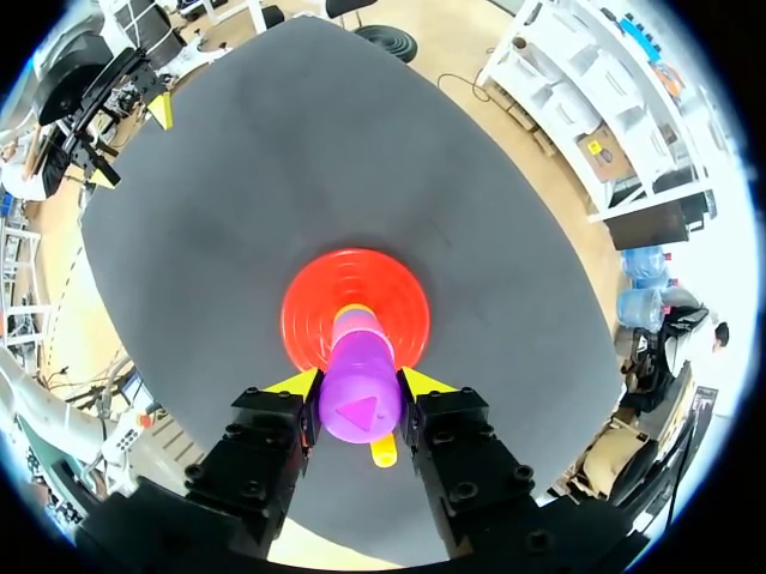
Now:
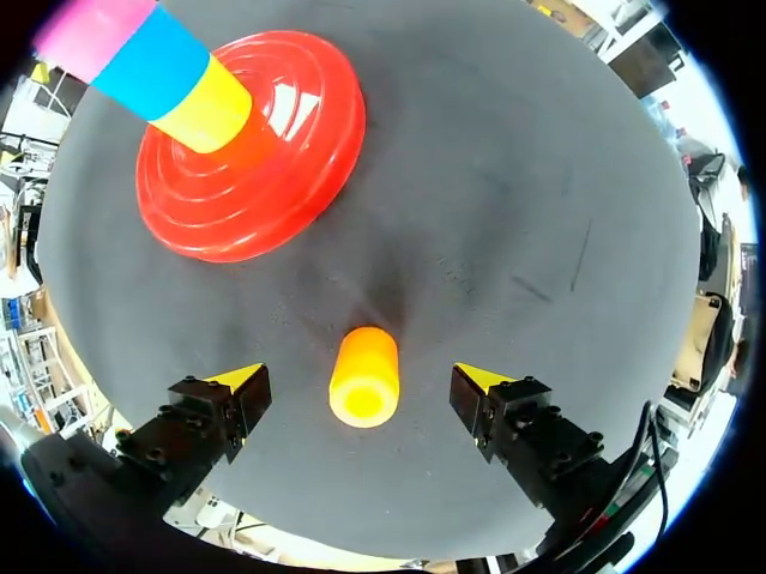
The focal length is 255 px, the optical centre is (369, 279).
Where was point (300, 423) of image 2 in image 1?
[340, 459]
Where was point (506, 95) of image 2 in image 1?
[498, 344]
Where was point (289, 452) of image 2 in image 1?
[326, 471]
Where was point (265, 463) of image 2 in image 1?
[306, 474]
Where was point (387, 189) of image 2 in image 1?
hidden
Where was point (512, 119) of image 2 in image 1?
[492, 359]
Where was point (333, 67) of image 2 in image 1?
[426, 325]
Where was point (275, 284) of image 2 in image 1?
hidden
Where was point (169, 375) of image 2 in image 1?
hidden
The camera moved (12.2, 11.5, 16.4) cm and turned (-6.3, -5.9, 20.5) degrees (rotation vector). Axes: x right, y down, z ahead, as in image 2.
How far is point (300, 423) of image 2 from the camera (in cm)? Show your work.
In image 1: (340, 459)
Lens distortion: too large to triangulate
Estimated depth ≈ 14.7 cm
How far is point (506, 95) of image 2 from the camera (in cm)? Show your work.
In image 1: (498, 344)
Lens distortion: too large to triangulate
Estimated depth ≈ 12.4 cm
